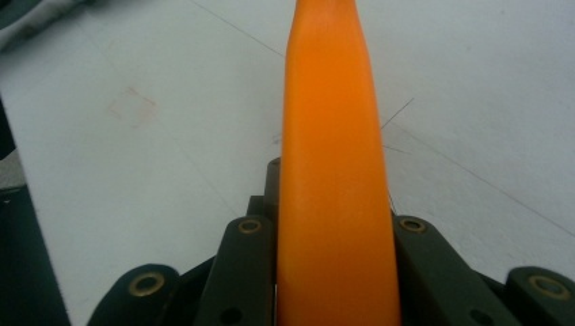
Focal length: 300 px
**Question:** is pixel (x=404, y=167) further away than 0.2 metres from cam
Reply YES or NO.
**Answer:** NO

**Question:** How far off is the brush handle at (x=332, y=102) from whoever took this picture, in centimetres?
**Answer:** 7.9 centimetres

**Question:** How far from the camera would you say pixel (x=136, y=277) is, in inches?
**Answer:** 2.5 inches

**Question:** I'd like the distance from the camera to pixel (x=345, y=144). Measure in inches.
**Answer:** 2.9 inches

